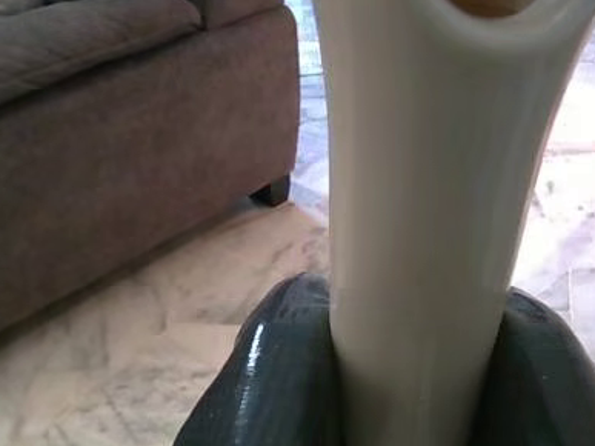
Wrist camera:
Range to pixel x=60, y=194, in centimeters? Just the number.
102.2
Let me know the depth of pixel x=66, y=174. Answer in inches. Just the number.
39.9
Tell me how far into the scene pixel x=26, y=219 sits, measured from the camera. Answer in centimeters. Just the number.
100.4
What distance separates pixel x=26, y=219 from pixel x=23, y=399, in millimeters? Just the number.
299
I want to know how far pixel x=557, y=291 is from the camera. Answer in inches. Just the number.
43.6
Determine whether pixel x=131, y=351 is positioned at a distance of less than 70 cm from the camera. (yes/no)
No
